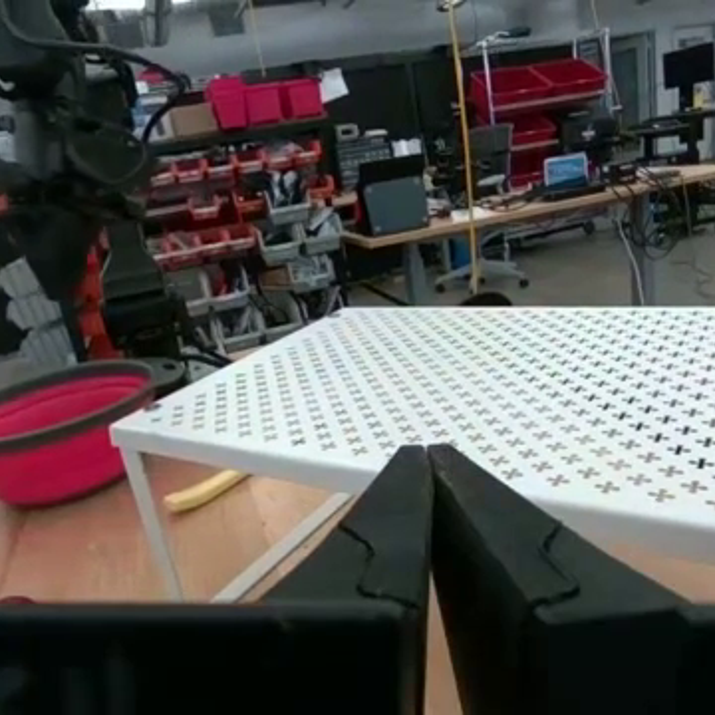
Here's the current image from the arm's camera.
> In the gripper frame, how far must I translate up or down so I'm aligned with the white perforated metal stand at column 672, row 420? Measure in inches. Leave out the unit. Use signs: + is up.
-2.0
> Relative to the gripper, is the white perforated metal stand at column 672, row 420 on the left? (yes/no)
no
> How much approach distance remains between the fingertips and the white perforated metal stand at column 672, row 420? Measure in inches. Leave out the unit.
4.9
